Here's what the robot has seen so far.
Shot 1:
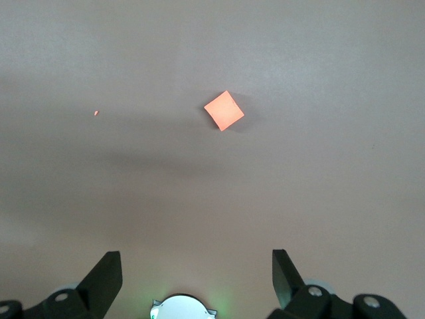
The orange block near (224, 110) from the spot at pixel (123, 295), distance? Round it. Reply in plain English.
Straight-line distance, the orange block near (224, 110) to the spot at pixel (123, 295): 61 cm.
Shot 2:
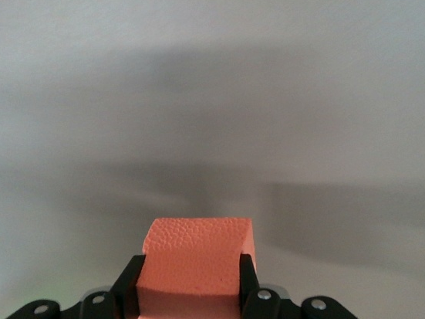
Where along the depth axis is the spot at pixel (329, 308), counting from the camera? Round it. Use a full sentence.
The camera is separated from the spot at pixel (329, 308) by 10 cm.
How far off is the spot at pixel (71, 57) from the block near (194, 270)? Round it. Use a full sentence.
Measured in 3D, the distance from the block near (194, 270) to the spot at pixel (71, 57) is 24 cm.
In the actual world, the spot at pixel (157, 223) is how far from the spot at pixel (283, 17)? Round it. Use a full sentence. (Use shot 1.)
distance from the spot at pixel (157, 223) to the spot at pixel (283, 17) is roughly 57 cm
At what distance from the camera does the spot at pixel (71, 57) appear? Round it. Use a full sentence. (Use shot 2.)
The image puts the spot at pixel (71, 57) at a depth of 29 cm.
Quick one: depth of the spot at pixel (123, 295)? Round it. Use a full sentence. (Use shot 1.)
The camera depth at the spot at pixel (123, 295) is 75 cm.
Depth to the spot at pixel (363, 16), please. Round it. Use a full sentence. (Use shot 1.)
The camera is separated from the spot at pixel (363, 16) by 52 cm.
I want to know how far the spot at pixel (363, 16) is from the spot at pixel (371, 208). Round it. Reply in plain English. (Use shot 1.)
Straight-line distance, the spot at pixel (363, 16) to the spot at pixel (371, 208): 43 cm.
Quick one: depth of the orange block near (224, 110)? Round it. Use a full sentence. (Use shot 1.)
Seen from the camera, the orange block near (224, 110) lies at a depth of 56 cm.
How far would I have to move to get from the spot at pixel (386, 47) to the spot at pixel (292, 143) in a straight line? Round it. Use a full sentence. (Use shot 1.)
The direct distance between the spot at pixel (386, 47) and the spot at pixel (292, 143) works out to 27 cm.
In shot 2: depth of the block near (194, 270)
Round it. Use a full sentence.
Measured from the camera, the block near (194, 270) is 14 cm away.
